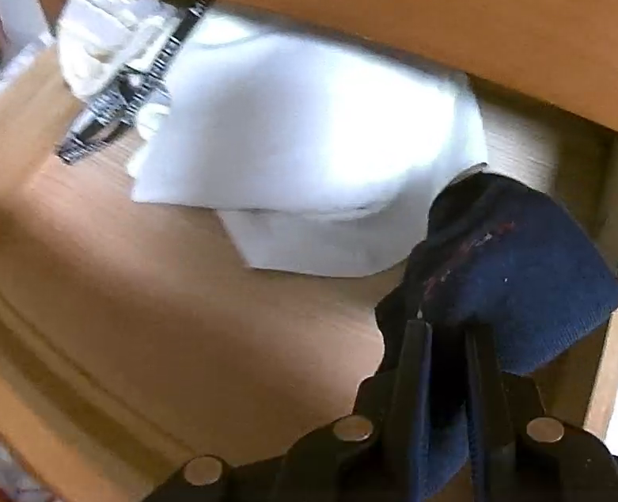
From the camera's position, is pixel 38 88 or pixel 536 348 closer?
pixel 536 348

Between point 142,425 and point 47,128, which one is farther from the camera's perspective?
point 47,128

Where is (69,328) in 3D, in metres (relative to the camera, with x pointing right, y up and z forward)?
(-0.138, -0.045, 0.250)

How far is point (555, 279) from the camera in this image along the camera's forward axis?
0.114 m

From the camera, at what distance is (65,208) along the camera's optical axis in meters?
0.285

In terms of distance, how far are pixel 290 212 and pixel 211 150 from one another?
0.056m

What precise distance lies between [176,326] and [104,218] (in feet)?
0.279

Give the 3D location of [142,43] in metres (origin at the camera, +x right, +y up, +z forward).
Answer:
(-0.117, 0.129, 0.287)

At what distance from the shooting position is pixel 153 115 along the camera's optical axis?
287 millimetres

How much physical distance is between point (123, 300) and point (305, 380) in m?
0.109

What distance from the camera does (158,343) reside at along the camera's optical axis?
0.242 m

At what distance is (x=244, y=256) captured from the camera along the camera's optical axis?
0.253 metres

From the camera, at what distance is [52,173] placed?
11.81 inches

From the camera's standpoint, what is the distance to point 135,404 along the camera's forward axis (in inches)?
9.01

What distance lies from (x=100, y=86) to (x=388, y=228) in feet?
0.662

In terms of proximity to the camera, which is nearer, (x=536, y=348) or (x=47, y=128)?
(x=536, y=348)

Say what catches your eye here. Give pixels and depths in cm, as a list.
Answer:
- navy sock (511, 275): 11.8 cm

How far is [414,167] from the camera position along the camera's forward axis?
0.805 ft
